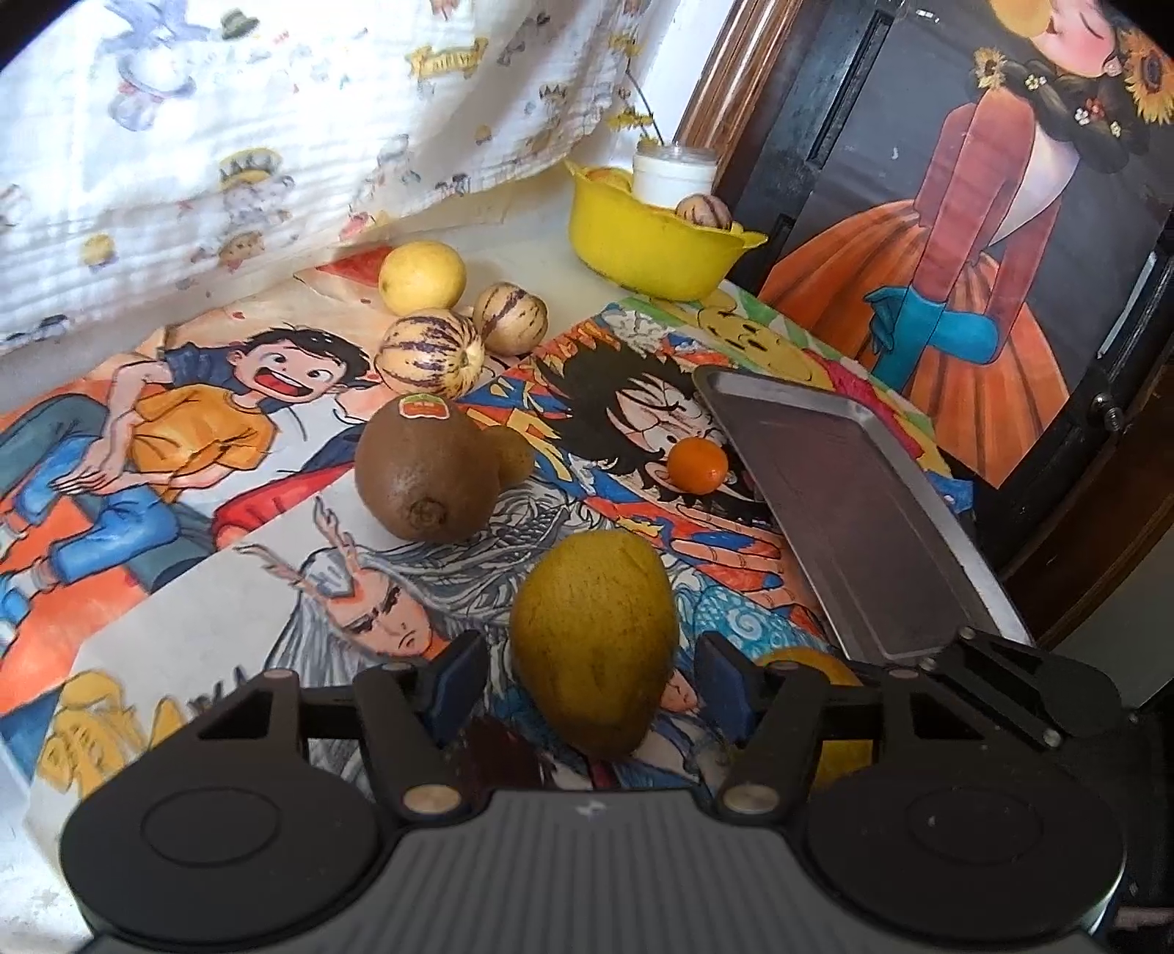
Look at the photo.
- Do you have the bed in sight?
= Nope.
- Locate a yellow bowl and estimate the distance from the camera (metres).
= (646, 241), 0.46 m
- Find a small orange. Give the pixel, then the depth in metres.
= (698, 465), 0.29 m
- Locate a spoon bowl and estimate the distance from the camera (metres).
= Not found.
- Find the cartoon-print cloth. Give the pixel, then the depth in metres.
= (221, 513), 0.18 m
